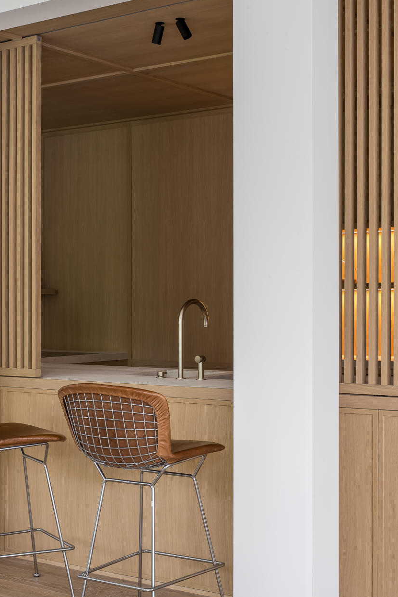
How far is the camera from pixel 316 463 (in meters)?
2.61

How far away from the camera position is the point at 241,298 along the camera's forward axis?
9.01 ft

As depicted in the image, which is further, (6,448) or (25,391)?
(25,391)

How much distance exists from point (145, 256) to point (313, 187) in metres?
3.89

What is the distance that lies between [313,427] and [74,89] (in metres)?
3.64

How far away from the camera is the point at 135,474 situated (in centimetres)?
365

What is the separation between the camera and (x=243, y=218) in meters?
2.73

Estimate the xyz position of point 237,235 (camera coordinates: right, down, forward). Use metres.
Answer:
(0.14, -0.23, 2.76)

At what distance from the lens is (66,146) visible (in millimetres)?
6810

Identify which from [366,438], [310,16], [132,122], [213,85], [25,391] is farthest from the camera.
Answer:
[132,122]

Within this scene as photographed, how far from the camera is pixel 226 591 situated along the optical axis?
133 inches

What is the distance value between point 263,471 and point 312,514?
221mm

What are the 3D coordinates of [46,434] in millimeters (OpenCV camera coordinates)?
(-679, 606, 3404)

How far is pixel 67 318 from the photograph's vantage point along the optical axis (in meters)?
6.87

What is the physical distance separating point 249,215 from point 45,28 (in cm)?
199

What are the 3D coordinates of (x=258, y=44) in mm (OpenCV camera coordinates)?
(212, -901, 2712)

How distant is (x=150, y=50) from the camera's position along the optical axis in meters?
4.53

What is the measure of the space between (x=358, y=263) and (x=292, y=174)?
0.75 metres

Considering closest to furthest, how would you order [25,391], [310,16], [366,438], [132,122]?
[310,16]
[366,438]
[25,391]
[132,122]

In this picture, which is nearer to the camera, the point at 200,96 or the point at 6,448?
the point at 6,448

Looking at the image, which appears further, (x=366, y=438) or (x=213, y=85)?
(x=213, y=85)

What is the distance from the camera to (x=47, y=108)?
6024 millimetres

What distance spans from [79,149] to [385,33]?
158 inches
